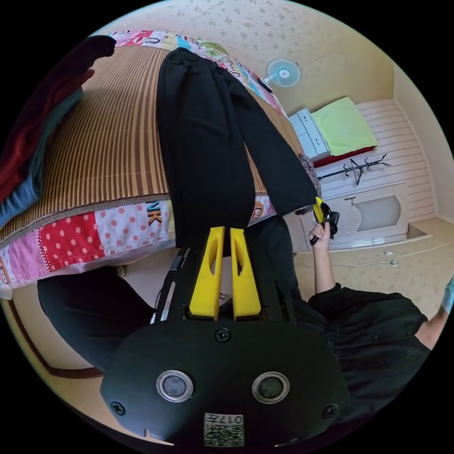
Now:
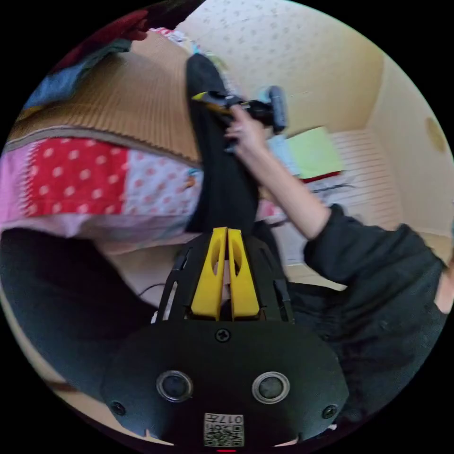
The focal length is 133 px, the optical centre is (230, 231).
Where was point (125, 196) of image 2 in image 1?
[102, 246]
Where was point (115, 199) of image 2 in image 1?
[97, 250]
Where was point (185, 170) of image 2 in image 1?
[145, 209]
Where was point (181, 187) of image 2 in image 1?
[145, 223]
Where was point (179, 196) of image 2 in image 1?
[146, 231]
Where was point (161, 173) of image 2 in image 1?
[123, 220]
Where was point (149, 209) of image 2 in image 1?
[124, 247]
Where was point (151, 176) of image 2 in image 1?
[115, 226]
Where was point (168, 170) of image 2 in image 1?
[127, 215]
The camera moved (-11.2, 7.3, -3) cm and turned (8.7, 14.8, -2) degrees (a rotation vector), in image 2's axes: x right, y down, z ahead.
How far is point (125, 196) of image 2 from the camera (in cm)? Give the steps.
In image 1: (102, 246)
Lens distortion: too large to triangulate
Depth by eye: about 11.9 cm
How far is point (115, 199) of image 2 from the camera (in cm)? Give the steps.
In image 1: (97, 250)
Lens distortion: too large to triangulate
Depth by eye: about 11.1 cm
